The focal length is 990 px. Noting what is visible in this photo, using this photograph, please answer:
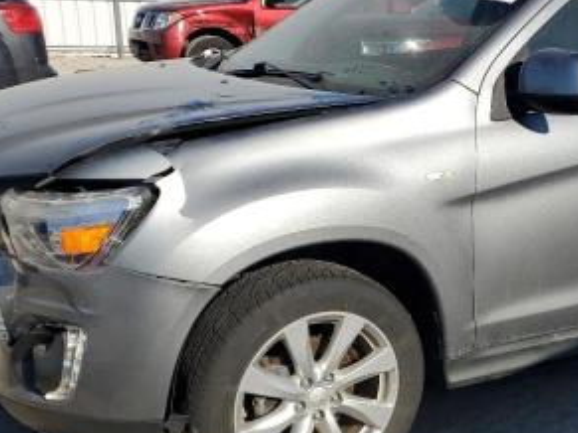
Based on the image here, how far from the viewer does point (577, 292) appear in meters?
3.35

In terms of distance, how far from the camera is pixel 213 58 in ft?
14.2

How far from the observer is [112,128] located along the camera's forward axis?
9.83ft

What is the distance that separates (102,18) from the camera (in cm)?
2127

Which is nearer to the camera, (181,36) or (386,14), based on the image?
(386,14)

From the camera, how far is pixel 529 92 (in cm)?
306

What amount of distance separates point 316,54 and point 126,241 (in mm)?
1429

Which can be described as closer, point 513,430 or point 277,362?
point 277,362

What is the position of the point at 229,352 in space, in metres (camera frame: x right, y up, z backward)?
(-0.16, -0.38, -2.82)

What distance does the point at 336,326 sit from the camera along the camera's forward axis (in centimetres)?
299

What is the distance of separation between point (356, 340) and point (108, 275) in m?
0.80

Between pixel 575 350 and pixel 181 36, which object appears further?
pixel 181 36

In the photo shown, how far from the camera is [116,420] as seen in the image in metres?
2.82

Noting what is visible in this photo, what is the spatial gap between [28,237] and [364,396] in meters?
1.12

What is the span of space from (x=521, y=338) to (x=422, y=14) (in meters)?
1.26

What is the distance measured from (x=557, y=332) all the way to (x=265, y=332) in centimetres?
112

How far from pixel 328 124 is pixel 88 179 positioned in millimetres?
707

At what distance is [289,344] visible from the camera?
2.91 metres

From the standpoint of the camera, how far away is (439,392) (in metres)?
3.93

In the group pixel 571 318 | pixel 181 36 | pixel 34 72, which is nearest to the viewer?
pixel 571 318

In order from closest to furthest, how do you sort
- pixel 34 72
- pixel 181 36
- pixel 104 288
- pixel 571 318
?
pixel 104 288 < pixel 571 318 < pixel 34 72 < pixel 181 36

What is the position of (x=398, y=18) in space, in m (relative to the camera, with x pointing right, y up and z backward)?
(0.42, 0.75, -3.78)

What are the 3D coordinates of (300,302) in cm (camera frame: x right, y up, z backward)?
(4, -25, -288)
